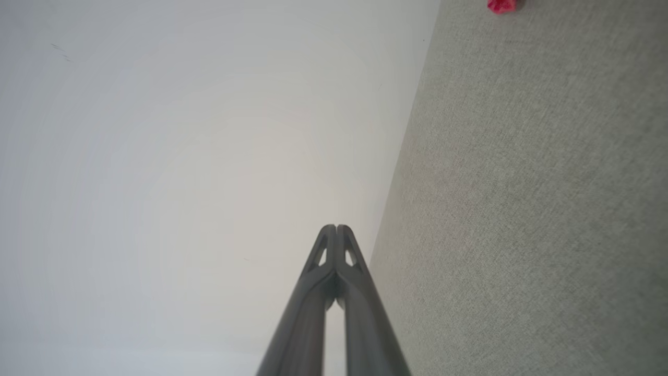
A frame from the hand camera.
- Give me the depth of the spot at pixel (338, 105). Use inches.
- 21.1 in, roughly.
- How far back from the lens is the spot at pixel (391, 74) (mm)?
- It's 511 mm away.
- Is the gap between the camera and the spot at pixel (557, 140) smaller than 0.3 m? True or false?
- true
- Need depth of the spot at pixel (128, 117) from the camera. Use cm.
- About 48.0 cm from the camera.
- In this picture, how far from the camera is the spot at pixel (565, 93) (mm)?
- I'd estimate 130 mm.
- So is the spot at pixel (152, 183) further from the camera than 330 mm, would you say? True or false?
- true
